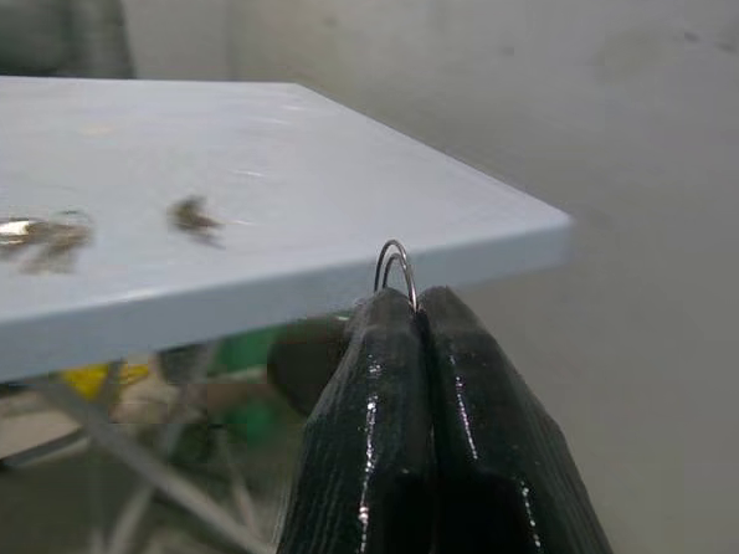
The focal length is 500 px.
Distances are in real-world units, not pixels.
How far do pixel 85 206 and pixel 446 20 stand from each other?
672mm

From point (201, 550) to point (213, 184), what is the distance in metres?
0.715

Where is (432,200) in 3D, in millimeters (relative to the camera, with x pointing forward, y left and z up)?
(478, -60, 72)

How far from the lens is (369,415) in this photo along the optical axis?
0.061 metres

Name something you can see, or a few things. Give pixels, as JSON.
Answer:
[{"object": "thin silver wire key ring", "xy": [394, 267]}]

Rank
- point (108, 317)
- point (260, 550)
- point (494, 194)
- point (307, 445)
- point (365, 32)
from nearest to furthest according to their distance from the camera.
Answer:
point (307, 445) → point (108, 317) → point (494, 194) → point (260, 550) → point (365, 32)

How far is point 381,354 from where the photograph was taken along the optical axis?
70 mm

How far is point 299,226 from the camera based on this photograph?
0.390m

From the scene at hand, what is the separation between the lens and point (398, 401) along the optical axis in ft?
0.208

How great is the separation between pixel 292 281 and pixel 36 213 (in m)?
0.200

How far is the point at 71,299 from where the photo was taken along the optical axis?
0.911 feet

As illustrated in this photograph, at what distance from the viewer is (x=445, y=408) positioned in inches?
2.58

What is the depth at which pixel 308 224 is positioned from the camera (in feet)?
1.294

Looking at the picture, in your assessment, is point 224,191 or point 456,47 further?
point 456,47

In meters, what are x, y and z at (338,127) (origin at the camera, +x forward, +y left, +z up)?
(0.765, 0.048, 0.228)

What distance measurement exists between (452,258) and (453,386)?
0.334m

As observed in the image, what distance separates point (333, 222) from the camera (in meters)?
0.402

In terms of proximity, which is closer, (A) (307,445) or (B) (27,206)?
(A) (307,445)
